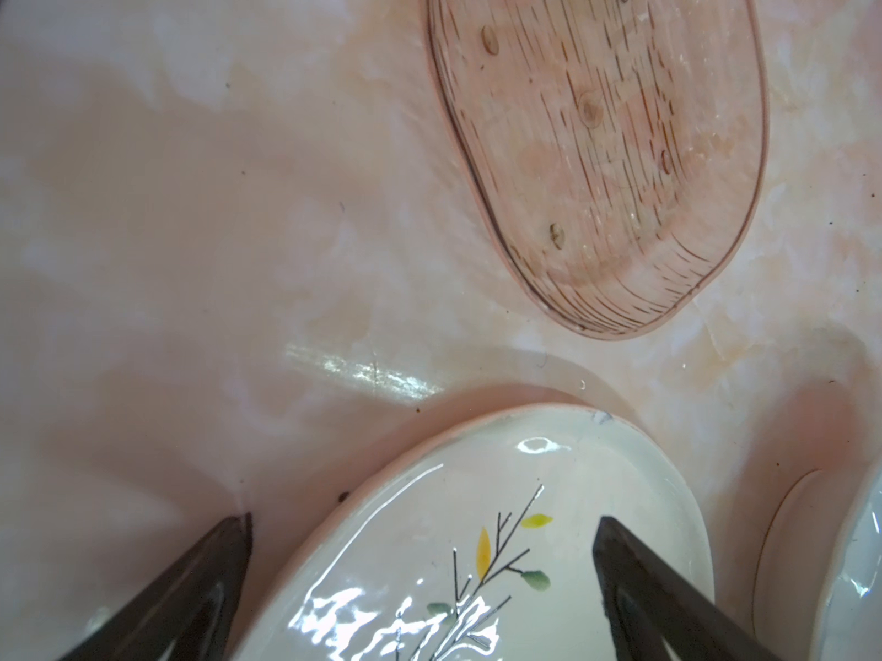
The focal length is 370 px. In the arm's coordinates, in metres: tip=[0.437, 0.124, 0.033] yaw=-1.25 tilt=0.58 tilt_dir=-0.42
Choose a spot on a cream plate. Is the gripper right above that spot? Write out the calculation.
Cream plate: at (407, 581)
Going straight down, the gripper lands at: (398, 502)
Gap right in the picture ≈ 0.003 m
Gap up in the picture ≈ -0.024 m
Picture right, in the arm's axes = (cos(yaw), sin(yaw)) = (cos(-1.25), sin(-1.25)) = (0.315, -0.949)
Picture up, in the arm's axes = (-sin(yaw), cos(yaw)) = (0.949, 0.315)
Move = gap right * picture right + gap up * picture up = 0.003 * (0.315, -0.949) + (-0.024) * (0.949, 0.315) = (-0.022, -0.010) m
New position = tip + move = (0.437, 0.124) + (-0.022, -0.010) = (0.415, 0.114) m
Distance to move = sqrt((-0.022)^2 + (-0.010)^2) = 0.024 m
Lined up (within 0.02 m)? 0.024 >= 0.02, so no
